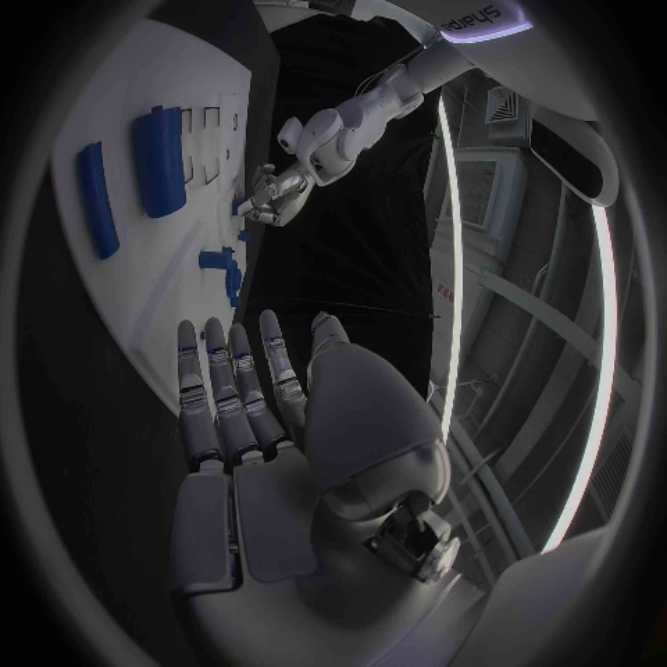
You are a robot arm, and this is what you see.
1. What's the camera depth reading for the surface at [470, 375], in m? Tell me briefly.
The estimated depth of the surface at [470, 375] from the camera is 2.15 meters.
2. Please tell me the depth of the surface at [160, 332] as seen from the camera. I need it in m. Tell me briefly.
The camera is separated from the surface at [160, 332] by 0.11 meters.
3. In this picture, how far from the camera is the surface at [488, 325], in m? Tell me briefly.
From the viewpoint of this photo, the surface at [488, 325] is 1.93 meters away.
4. The surface at [481, 367] further away than the surface at [443, 273]? (Y/N)
N
